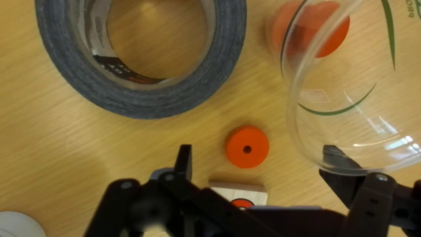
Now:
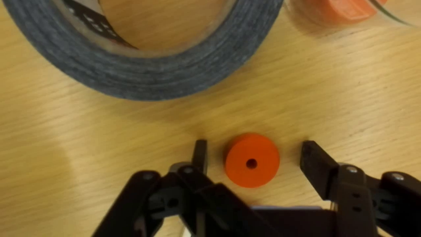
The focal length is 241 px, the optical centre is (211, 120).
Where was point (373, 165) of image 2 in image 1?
[346, 135]
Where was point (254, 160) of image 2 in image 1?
[248, 146]
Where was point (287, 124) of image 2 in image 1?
[271, 114]
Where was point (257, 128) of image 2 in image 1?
[248, 121]
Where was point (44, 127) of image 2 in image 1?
[87, 146]
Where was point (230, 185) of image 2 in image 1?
[233, 170]
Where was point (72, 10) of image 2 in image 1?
[103, 66]
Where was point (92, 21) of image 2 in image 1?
[114, 67]
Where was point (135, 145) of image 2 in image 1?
[157, 149]
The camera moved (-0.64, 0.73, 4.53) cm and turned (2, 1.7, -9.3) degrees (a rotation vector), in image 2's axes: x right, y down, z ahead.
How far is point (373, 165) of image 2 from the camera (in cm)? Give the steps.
In image 1: (346, 135)
Lens distortion: small
Corrected for the turn = (346, 135) rotated by (-2, -1.7, 9.3) degrees = (333, 164)
Shift in x = 333 - 373 = -40 px
Pixels from centre = 333 - 211 = 122 px
Depth = (focal length * move right - pixels from centre * move ahead) / shift = (241 * (-0.64) - 122 * 4.53) / (-40) = (-154.24 - 552.66) / (-40) = -706.9 / (-40) = 17.7 cm
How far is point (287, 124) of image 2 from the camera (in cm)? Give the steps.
In image 1: (271, 114)
Lens distortion: small
Corrected for the turn = (271, 114) rotated by (-2, -1.7, 9.3) degrees = (263, 132)
Shift in x = 263 - 287 = -24 px
Pixels from centre = 263 - 211 = 52 px
Depth = (focal length * move right - pixels from centre * move ahead) / shift = (241 * (-0.64) - 52 * 4.53) / (-24) = (-154.24 - 235.56) / (-24) = -389.8 / (-24) = 16.2 cm
